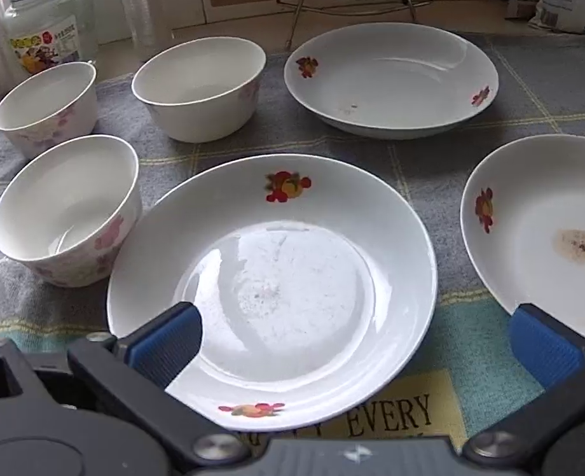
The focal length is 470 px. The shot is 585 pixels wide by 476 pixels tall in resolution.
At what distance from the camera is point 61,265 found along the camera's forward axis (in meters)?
0.255

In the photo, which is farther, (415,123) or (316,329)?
(415,123)

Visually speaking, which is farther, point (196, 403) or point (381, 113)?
point (381, 113)

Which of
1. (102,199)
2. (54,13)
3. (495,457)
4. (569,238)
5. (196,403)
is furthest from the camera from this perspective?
(54,13)

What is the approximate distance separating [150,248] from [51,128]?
0.166 meters

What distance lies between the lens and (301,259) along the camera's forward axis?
0.953 feet

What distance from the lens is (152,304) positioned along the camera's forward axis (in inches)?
10.42

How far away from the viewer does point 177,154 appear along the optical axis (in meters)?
0.377

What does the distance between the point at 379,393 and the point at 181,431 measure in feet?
0.596

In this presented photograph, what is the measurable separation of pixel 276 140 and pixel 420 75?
0.153 metres

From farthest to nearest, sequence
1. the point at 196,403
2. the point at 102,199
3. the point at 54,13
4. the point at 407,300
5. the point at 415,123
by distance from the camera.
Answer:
the point at 54,13
the point at 415,123
the point at 102,199
the point at 407,300
the point at 196,403

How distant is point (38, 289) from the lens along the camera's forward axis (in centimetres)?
29.5

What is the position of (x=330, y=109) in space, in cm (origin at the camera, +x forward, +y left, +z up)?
(38.7, -3.0, 10.7)

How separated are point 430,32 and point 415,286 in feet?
0.955

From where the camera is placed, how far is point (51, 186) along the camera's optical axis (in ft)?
1.031

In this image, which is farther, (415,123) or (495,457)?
(415,123)

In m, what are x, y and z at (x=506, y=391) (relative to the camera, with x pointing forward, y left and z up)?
(0.221, -0.108, -0.082)

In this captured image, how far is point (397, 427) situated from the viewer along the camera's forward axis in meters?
0.220

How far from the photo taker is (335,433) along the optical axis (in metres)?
0.223

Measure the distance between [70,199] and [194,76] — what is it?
0.547 feet

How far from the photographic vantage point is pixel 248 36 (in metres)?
0.517

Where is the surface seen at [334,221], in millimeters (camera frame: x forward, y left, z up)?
(302, -26, 11)

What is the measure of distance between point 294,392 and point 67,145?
0.765 ft
